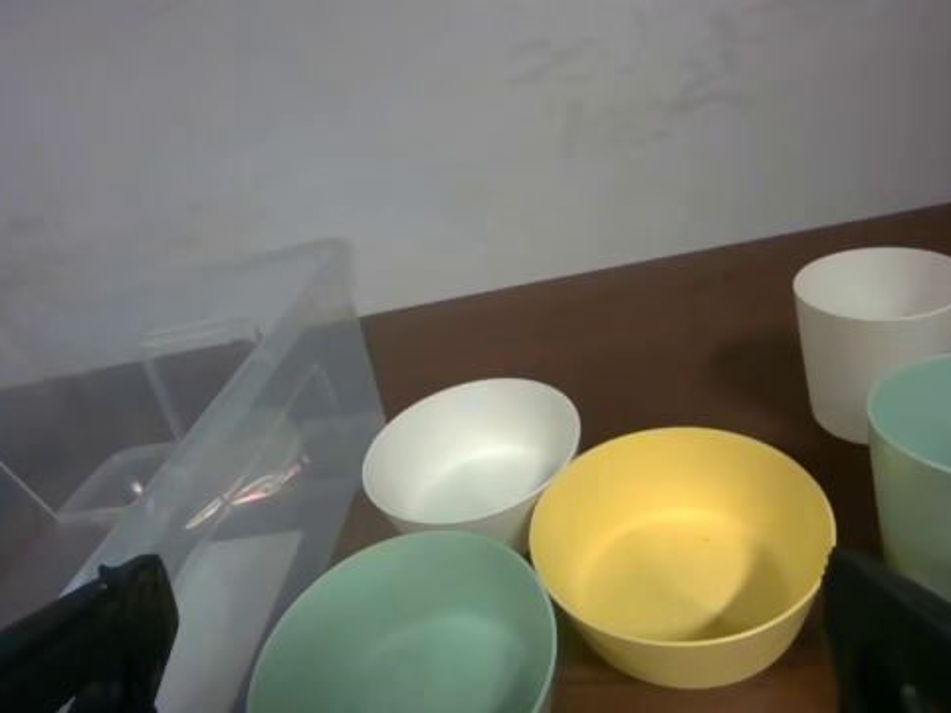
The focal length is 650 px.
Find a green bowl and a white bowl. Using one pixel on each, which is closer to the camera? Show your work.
Green bowl: pixel (415, 634), depth ≈ 29.6 cm
White bowl: pixel (468, 456), depth ≈ 40.2 cm
Comparison: 29.6 < 40.2
Closer: green bowl
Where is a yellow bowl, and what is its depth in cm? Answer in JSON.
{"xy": [682, 523], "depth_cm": 31.6}
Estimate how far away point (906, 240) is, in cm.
51.4
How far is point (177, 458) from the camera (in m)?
0.24
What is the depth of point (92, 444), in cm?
49.9
